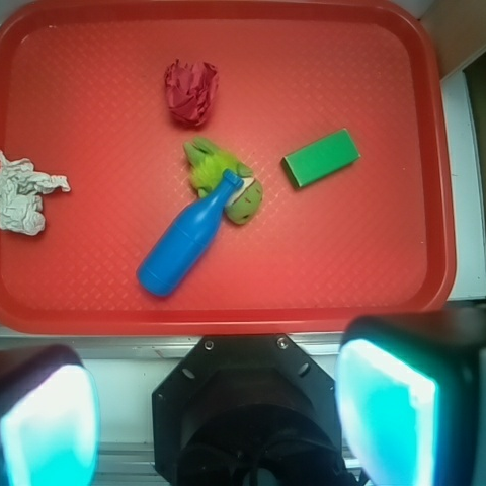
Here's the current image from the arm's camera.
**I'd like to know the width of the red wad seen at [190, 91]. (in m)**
Around 0.038 meters across.

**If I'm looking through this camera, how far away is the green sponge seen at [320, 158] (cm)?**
Somewhere near 27.4 centimeters.

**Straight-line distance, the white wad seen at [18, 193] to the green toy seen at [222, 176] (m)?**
Just about 0.167 meters.

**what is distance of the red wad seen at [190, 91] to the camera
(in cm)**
Around 25.3 centimeters.

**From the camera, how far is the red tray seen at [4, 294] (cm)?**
Somewhere near 27.0 centimeters.

